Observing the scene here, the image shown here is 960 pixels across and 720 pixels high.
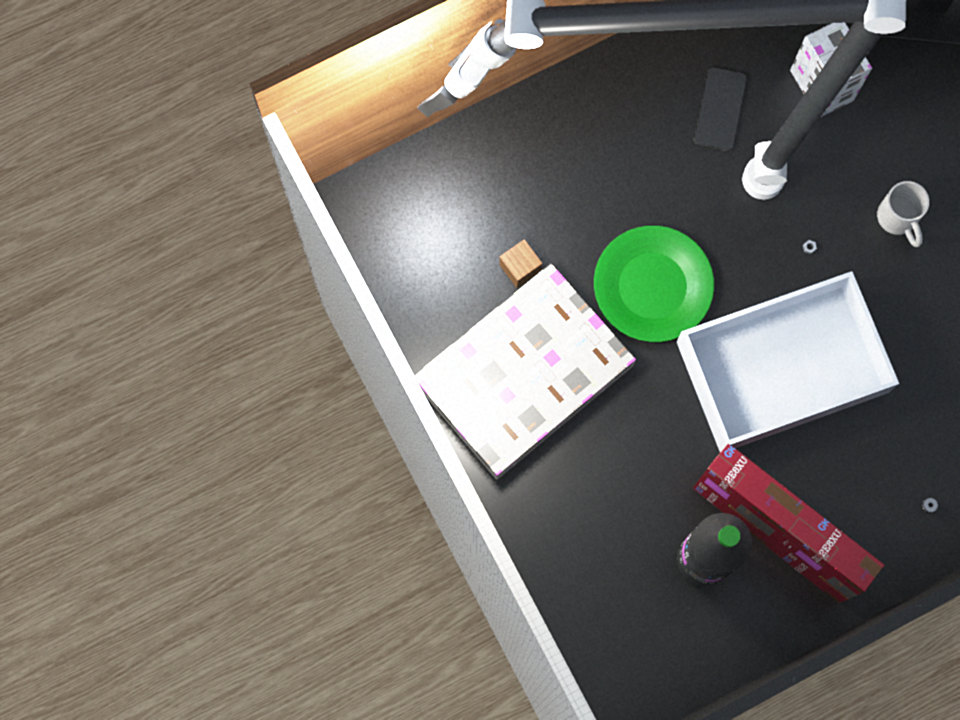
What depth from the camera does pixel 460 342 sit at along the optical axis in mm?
3029

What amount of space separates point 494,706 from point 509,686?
0.050 m

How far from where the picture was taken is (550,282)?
3.051 meters

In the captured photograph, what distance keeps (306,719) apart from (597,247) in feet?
4.043

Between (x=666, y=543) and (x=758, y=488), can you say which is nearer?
(x=758, y=488)

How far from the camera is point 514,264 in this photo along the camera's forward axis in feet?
10.038

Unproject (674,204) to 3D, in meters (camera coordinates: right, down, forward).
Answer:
(0.330, -0.264, 3.135)

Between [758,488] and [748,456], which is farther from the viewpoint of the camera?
[748,456]

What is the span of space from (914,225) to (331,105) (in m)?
0.985

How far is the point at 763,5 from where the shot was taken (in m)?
2.455

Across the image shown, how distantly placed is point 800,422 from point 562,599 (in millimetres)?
486

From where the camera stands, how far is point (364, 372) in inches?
142.02

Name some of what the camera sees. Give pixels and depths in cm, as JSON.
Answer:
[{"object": "mug", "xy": [904, 210], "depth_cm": 313.0}, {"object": "phone", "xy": [720, 109], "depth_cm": 316.4}]

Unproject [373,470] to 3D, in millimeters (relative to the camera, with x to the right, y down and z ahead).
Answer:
(-222, 230, 3842)

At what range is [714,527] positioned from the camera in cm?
274.6

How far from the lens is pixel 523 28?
257.7 centimetres

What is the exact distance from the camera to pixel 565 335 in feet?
9.946
